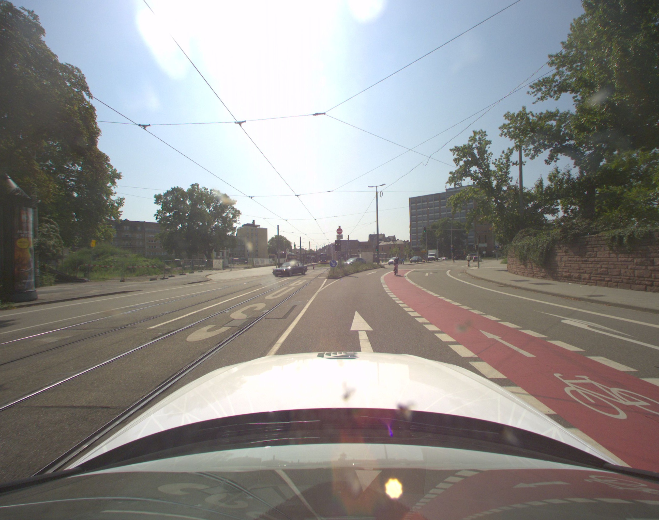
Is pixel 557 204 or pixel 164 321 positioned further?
pixel 557 204

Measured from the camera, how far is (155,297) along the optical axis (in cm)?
1044

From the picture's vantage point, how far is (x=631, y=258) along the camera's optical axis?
396 inches

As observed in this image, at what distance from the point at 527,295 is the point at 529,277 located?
8149 mm

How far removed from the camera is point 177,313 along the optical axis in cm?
688

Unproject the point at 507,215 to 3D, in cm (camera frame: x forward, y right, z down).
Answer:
(2515, 1765, -436)

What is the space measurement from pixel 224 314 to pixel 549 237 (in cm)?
1779

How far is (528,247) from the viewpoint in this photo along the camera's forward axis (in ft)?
55.1

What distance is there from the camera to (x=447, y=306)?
761 centimetres

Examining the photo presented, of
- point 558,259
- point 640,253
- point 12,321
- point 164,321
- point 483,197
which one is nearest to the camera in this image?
point 164,321

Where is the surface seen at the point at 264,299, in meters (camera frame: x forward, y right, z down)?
(9.23, -2.62, 1.51)

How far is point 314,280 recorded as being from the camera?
1721 cm

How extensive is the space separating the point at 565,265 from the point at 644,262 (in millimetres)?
3844

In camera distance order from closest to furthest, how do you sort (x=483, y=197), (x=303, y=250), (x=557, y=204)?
1. (x=557, y=204)
2. (x=483, y=197)
3. (x=303, y=250)

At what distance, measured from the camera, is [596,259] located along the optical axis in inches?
454

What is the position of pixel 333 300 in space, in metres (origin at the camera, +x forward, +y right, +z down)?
(8.79, -0.01, 1.48)

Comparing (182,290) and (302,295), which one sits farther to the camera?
(182,290)

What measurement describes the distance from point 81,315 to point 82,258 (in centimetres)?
4691

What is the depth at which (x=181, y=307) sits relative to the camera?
8.18 metres

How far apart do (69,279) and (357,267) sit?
2691 cm

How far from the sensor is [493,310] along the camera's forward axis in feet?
23.2

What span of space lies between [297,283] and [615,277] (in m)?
15.3

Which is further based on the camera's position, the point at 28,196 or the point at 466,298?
the point at 28,196
